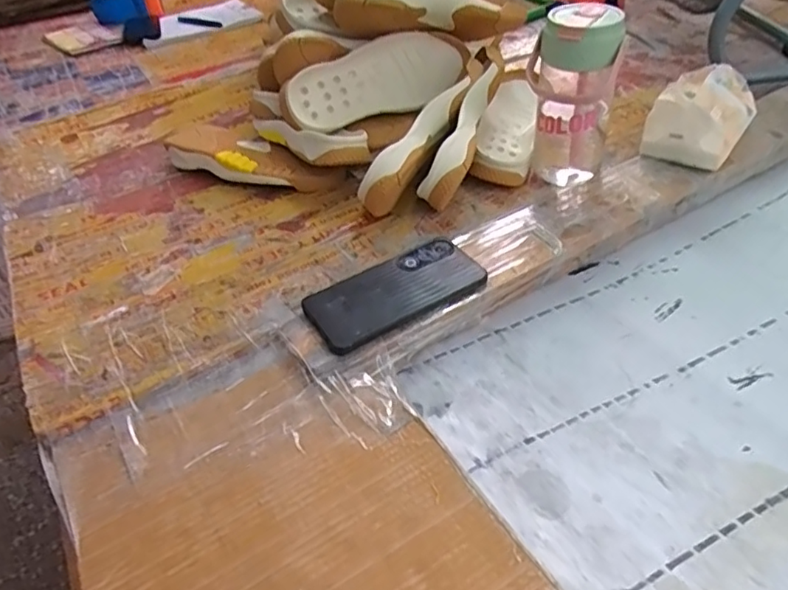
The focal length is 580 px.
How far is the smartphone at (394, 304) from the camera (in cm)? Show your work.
Opposite edges: (317, 331), (471, 257)
Real size parallel to the image plane ≈ 16.4 cm
Size in the image = √((471 - 317)² + (331 - 257)²) = 171 px
Distance = focal length · real size / size in the image = 580 · 16.4 / 171 = 55.6 cm
